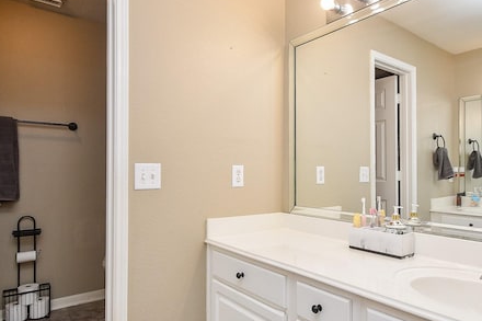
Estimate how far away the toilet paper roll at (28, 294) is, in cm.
267.8
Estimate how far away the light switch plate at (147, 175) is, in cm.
164.8
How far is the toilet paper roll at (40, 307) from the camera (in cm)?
270.5
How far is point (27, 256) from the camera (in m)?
2.692
